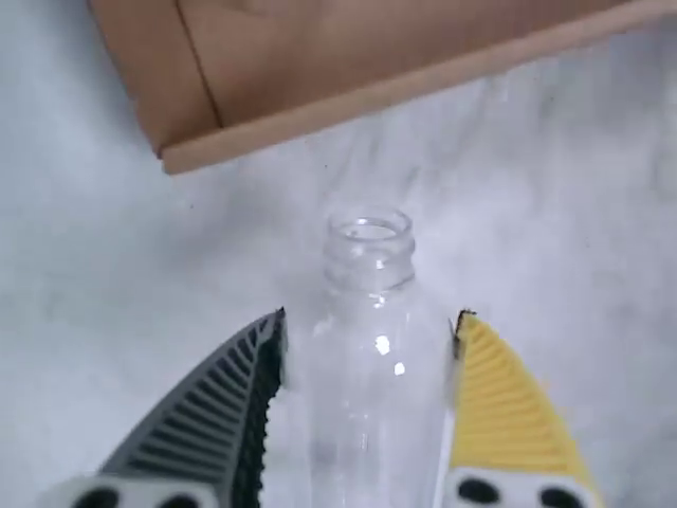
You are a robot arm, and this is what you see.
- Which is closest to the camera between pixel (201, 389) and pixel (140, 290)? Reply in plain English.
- The closer one is pixel (201, 389).
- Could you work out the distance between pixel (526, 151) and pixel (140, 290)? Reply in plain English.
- Around 0.133 metres.
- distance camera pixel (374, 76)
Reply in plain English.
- That's 0.139 metres.
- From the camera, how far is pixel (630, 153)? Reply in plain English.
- Its depth is about 0.146 metres.
